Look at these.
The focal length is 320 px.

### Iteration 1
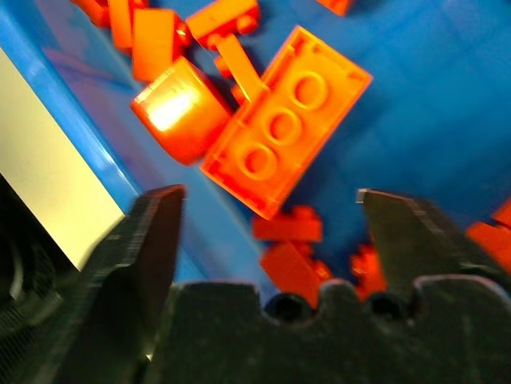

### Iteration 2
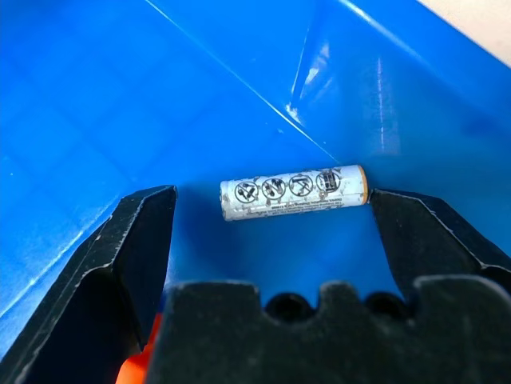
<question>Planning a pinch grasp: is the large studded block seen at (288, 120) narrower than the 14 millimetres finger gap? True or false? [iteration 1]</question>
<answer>false</answer>
